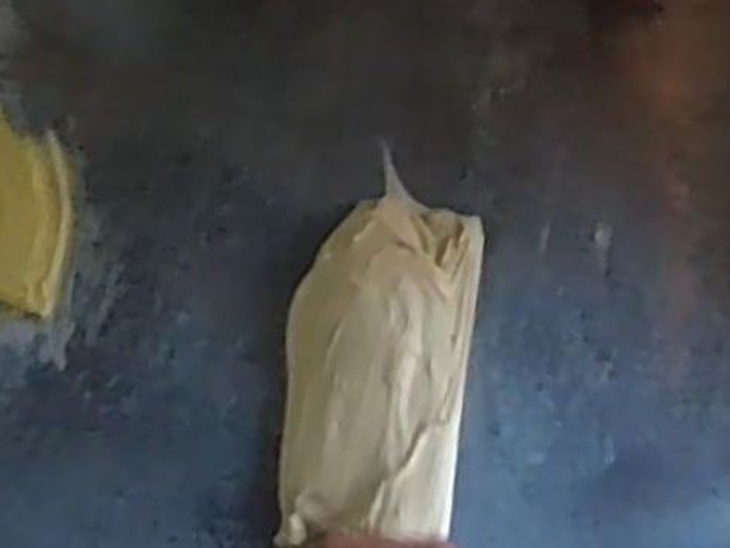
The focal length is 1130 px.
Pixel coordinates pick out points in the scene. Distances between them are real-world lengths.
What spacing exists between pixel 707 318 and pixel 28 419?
0.416 metres

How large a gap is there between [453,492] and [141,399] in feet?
0.635

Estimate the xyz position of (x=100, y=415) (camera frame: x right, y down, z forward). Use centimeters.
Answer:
(-15.8, 8.4, 68.2)

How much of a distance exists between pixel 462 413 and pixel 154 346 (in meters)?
0.191

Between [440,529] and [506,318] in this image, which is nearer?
[440,529]

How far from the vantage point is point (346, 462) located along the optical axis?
652 millimetres

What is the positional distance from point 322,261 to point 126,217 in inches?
5.21

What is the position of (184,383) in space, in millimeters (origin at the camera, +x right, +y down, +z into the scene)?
(-109, 66, 688)

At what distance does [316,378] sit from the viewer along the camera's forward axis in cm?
66.8

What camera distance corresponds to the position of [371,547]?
19.35 inches

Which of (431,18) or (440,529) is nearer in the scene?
(440,529)

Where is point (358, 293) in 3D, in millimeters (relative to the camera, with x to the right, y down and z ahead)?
(-4, 11, 676)

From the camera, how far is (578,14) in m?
0.747

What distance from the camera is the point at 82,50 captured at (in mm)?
750

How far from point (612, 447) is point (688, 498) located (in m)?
0.051

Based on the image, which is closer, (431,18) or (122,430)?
(122,430)

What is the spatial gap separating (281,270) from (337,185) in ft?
0.219

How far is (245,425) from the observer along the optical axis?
26.75 inches

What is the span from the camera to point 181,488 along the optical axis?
674 mm

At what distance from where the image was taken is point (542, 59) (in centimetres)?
74.4

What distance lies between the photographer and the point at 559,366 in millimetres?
689
